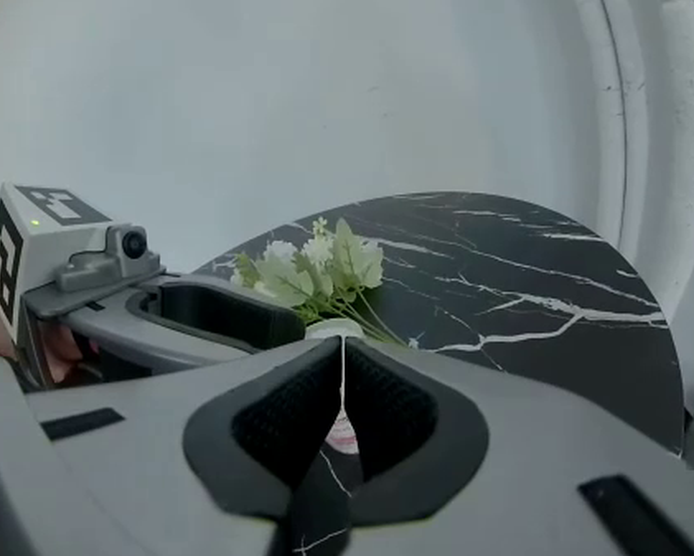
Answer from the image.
> i need the depth for the flowers at pixel (314, 264)
A rough figure will do. Answer in a sentence.
The depth is 284 mm.
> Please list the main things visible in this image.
Gripper jaws, a second gripper with a small camera, flowers, a dark table, a pale wall
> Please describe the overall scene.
A wrist-mounted camera looks past grey gripper jaws with black inner pads towards a dark, rounded table with white marble-like veining. White flowers with pale green leaves lie on the table, and a second gripper carrying a small camera and black-and-white markers reaches in from the left. A plain, pale wall fills the background.
> Need the farther of the surface at (371, 86) and the surface at (376, 251) from the camera. Tell me briefly.
the surface at (371, 86)
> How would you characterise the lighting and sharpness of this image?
The lighting is soft and rather muted, and the image is slightly blurry.
> Distance of the surface at (513, 235) from the lens? A rough figure will do. Tell me briefly.
Approximately 307 mm.
> Measure the straight-line distance from the flowers at pixel (314, 264) to the surface at (376, 251). A rough figure will do. Answer in a sentence.
I get 82 mm.
